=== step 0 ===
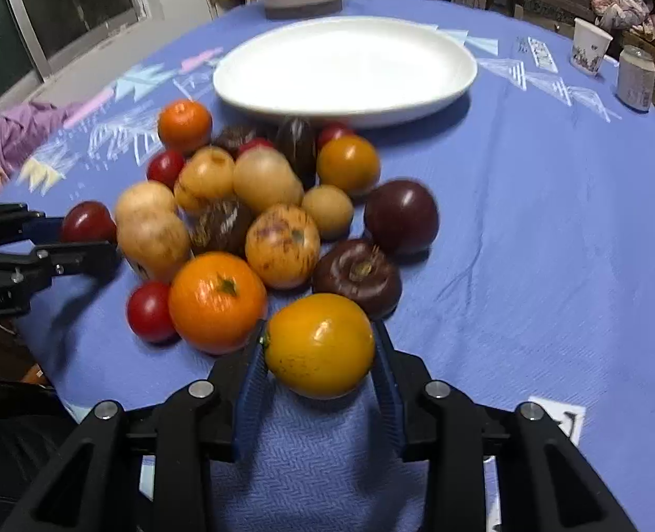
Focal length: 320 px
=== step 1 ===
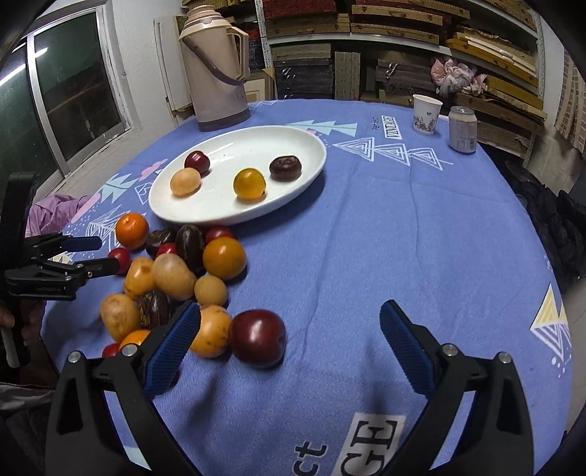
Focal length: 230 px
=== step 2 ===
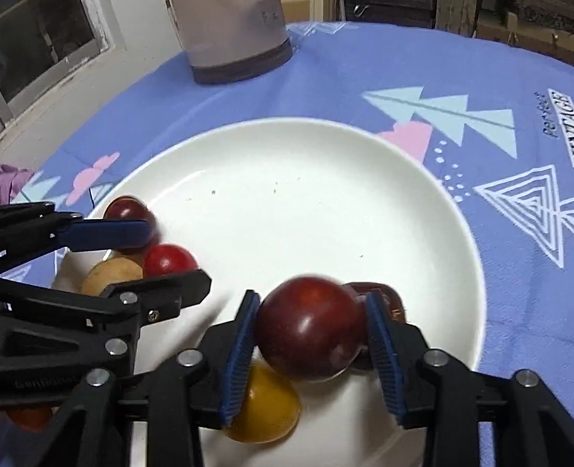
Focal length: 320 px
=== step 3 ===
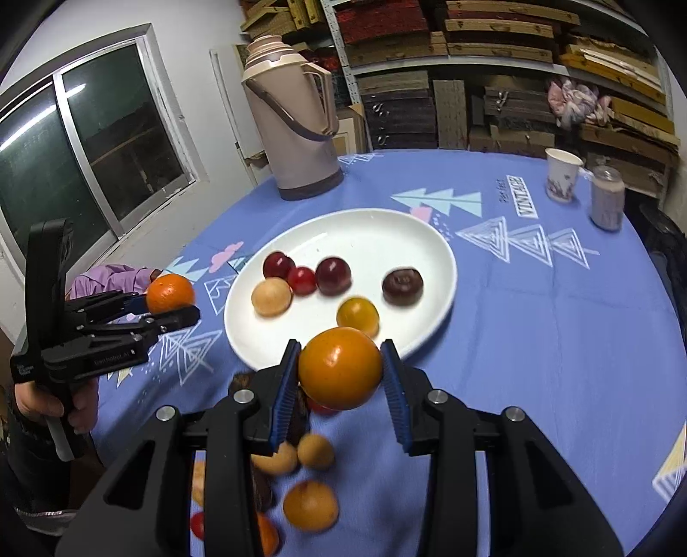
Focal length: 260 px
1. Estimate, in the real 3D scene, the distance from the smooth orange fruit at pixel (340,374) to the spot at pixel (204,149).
About 158 centimetres.
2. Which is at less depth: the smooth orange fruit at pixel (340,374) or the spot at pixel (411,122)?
The smooth orange fruit at pixel (340,374).
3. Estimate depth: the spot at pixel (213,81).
About 109 centimetres.
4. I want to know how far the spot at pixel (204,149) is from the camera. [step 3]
About 123 centimetres.
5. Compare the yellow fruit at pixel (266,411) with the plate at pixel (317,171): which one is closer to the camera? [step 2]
The yellow fruit.
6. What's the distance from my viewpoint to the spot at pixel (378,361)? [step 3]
About 11 centimetres.
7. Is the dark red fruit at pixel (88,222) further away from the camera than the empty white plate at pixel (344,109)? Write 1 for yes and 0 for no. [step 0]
0
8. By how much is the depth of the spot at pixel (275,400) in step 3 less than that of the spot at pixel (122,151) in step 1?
99 centimetres.
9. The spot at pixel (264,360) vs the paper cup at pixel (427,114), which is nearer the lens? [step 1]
The spot at pixel (264,360).
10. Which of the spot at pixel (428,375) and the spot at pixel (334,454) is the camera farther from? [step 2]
The spot at pixel (334,454).
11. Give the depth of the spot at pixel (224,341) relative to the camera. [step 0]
About 12 centimetres.
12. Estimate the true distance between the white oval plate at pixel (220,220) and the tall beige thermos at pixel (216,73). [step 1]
About 45 centimetres.
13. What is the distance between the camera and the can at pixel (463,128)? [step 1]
About 30 centimetres.
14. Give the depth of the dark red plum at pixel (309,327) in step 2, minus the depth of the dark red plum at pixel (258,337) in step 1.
-3 centimetres.
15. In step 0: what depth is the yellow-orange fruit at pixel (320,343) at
About 9 centimetres.
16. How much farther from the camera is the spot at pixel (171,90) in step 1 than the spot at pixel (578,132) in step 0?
98 centimetres.
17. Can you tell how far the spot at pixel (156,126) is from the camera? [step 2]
About 35 centimetres.
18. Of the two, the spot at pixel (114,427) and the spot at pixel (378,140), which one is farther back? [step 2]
The spot at pixel (378,140).
